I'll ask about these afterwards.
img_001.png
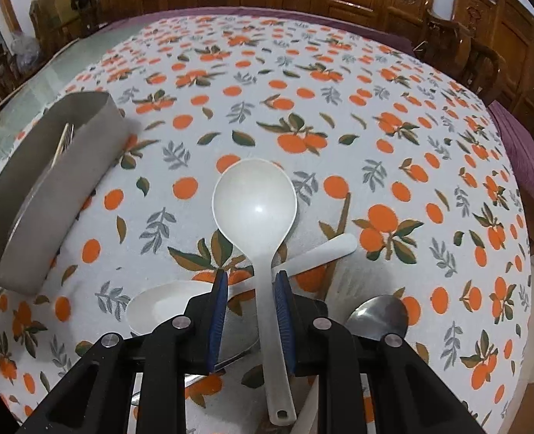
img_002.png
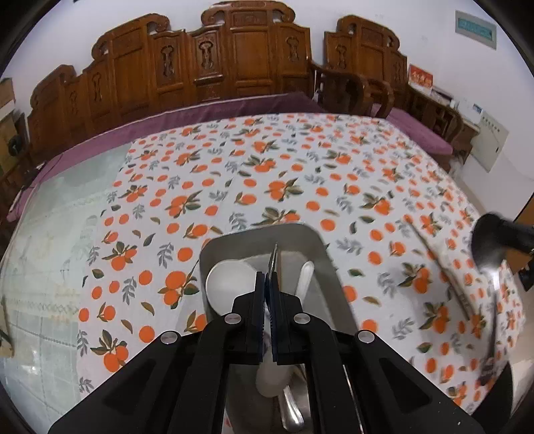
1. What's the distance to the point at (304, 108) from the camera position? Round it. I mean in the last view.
87 cm.
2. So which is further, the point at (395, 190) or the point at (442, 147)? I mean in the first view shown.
The point at (442, 147).
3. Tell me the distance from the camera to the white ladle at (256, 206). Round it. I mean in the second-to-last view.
16 cm.
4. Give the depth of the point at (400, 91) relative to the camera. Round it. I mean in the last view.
102 cm.
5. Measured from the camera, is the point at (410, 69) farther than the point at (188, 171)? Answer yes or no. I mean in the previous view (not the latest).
Yes.
